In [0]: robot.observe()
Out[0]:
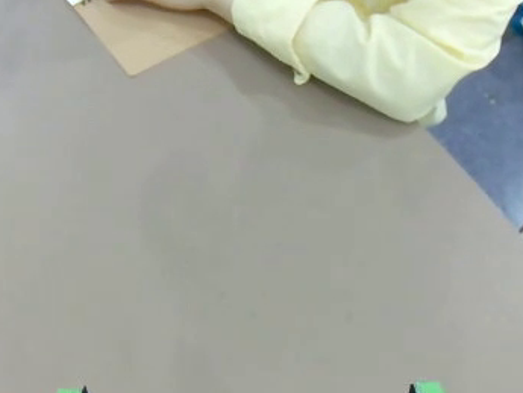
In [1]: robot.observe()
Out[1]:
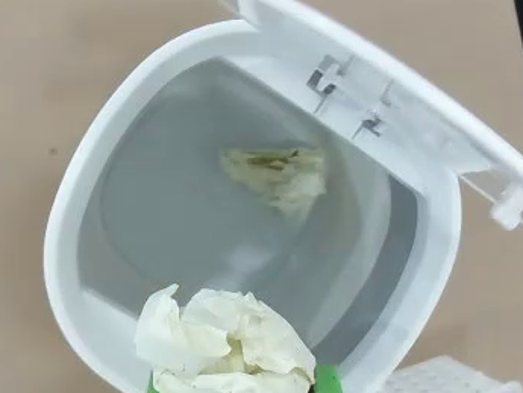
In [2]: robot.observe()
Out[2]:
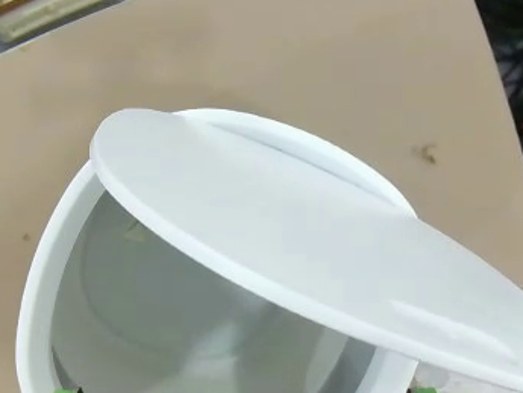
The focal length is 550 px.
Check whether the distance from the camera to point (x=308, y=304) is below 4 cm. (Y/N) N
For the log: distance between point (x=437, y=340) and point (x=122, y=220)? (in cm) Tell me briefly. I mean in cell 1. They're about 22.0 cm apart.
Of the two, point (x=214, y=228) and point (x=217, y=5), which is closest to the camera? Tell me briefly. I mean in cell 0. I'd say point (x=214, y=228).
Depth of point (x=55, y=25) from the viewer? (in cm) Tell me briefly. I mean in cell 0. Estimated at 59.7 cm.
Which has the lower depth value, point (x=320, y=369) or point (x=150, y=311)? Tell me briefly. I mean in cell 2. Point (x=320, y=369) is nearer.
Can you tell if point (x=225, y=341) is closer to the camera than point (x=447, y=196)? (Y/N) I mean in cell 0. Y
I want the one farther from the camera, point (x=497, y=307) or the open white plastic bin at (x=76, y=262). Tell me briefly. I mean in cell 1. Looks like point (x=497, y=307).
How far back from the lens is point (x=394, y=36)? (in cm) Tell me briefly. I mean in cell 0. I'd estimate 52.0 cm.
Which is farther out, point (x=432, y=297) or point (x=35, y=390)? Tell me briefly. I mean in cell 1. It's point (x=35, y=390).
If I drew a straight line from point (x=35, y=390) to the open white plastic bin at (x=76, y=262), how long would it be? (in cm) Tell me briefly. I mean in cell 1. About 17.6 cm apart.
